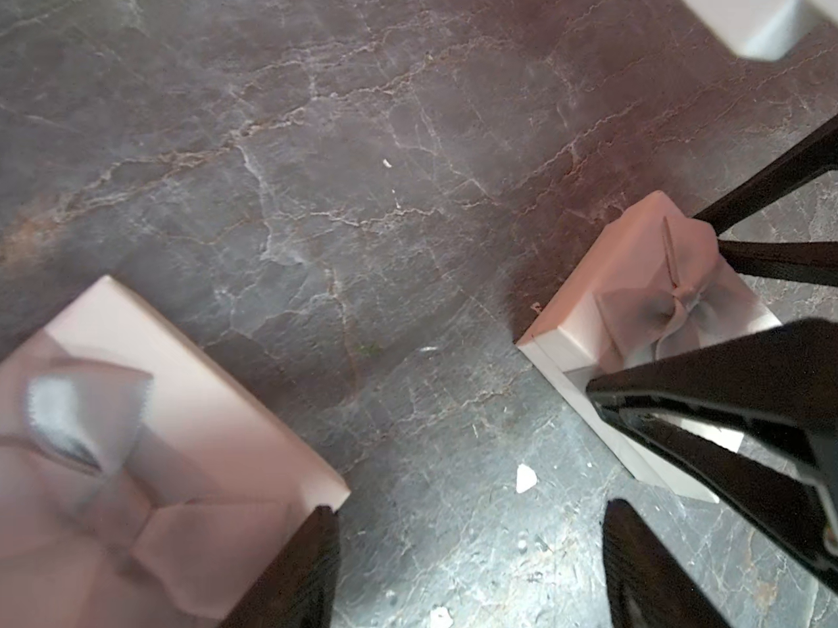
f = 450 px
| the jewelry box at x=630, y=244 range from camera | 6.1 in |
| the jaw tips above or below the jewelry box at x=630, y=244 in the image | below |
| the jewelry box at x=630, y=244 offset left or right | right by 2.2 in |
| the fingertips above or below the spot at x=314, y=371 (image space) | below |
